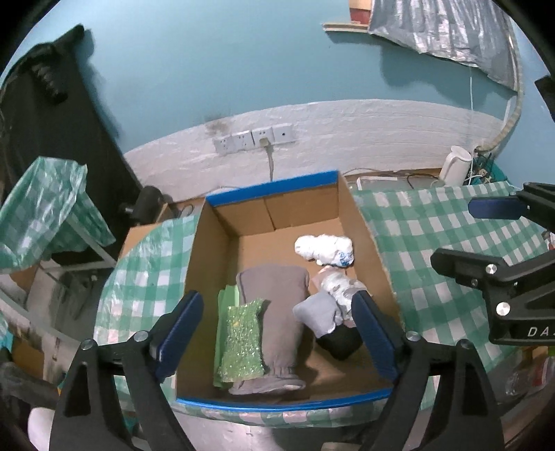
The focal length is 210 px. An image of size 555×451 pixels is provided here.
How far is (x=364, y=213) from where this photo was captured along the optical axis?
14.37 inches

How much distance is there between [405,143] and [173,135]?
1058 mm

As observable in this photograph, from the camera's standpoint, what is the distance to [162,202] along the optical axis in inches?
38.66

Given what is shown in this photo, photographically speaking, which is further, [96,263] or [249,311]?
[96,263]

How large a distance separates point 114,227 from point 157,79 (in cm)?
67.8

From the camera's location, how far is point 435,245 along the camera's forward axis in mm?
320

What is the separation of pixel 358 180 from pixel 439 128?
0.526 m

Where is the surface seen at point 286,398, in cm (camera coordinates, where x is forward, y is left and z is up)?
(21.3, -1.3, -21.0)

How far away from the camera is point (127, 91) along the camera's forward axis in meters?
0.572

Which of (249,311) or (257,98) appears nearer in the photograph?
(249,311)

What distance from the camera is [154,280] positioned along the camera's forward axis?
0.391 metres

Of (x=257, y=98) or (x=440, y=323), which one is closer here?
(x=440, y=323)

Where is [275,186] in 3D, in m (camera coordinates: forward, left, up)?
(0.327, 0.002, 0.074)

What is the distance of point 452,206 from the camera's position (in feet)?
1.169

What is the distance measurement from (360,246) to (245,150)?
748mm

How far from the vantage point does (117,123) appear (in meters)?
0.680

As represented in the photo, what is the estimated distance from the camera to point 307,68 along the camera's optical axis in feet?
1.937
